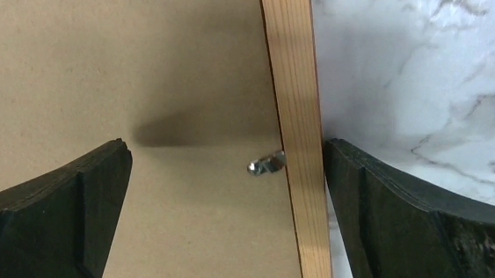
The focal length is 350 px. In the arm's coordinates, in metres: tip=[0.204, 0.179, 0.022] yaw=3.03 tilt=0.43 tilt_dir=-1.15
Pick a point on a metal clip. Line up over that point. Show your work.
Metal clip: at (272, 163)
Spot straight below the gripper: (230, 139)
Error right in the image: about 0.019 m
Error up in the image: about -0.010 m
Image right, in the arm's axes = (cos(yaw), sin(yaw)) = (cos(3.03), sin(3.03)) = (-0.994, 0.111)
Image up, in the arm's axes = (-sin(yaw), cos(yaw)) = (-0.111, -0.994)
Move = error right * image right + error up * image up = 0.019 * (-0.994, 0.111) + (-0.010) * (-0.111, -0.994) = (-0.018, 0.012) m
New position = tip + move = (0.204, 0.179) + (-0.018, 0.012) = (0.186, 0.191) m
Length of the move = sqrt((-0.018)^2 + 0.012^2) = 0.022 m
Lined up to begin with (within 0.02 m)? 0.022 >= 0.02, so no
